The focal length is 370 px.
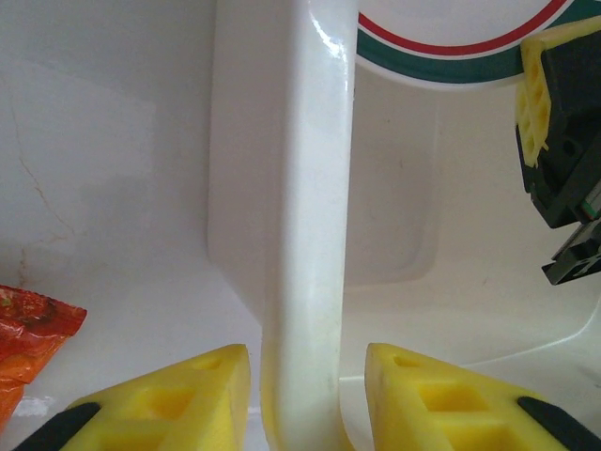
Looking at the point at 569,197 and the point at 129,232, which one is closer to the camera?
the point at 569,197

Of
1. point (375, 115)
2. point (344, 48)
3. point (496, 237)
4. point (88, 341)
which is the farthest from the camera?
point (496, 237)

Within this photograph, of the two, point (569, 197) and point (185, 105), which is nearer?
point (569, 197)

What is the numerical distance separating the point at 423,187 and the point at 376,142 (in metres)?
0.06

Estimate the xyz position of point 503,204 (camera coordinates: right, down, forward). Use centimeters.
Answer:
(19.1, -1.9, 34.5)

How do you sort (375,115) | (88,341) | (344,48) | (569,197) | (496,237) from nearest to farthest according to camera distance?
(344,48)
(569,197)
(88,341)
(375,115)
(496,237)

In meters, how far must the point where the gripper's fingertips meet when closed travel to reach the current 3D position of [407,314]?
0.23

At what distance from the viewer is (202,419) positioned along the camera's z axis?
59mm

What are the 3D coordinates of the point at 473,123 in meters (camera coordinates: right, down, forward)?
(0.148, -0.087, 0.314)

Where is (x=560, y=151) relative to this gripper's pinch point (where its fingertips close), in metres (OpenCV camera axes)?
(0.094, -0.062, 0.041)

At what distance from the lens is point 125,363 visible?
8.59 inches

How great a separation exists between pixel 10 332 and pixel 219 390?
147mm

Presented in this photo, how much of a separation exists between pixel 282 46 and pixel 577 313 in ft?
1.54

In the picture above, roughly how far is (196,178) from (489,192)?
0.26 metres

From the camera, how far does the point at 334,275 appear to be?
0.08m

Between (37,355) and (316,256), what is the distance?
0.523 ft

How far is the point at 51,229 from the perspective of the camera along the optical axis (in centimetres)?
19.9

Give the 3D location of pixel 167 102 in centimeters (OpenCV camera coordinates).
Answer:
(-8.0, -7.3, 22.0)

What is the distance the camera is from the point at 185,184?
22.7cm

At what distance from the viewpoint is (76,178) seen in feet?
0.66

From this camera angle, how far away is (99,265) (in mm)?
209

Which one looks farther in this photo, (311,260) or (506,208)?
(506,208)

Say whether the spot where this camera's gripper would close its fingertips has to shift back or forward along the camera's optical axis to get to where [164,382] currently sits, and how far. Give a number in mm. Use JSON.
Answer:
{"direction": "back", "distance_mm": 22}

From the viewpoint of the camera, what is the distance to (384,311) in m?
0.29

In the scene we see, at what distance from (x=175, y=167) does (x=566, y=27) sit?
202mm

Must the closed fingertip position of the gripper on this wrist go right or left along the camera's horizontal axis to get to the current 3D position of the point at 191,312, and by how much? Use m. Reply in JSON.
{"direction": "left", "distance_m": 0.071}

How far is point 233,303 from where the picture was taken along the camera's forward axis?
0.801 feet
